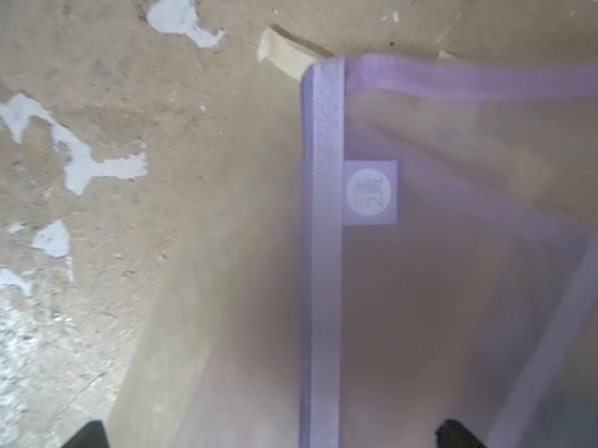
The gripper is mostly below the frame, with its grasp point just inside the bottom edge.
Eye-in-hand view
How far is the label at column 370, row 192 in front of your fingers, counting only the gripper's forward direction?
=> approx. 7.5 cm
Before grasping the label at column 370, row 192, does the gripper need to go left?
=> no
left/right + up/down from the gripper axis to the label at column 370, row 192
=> right: 3.8 cm, up: 3.4 cm
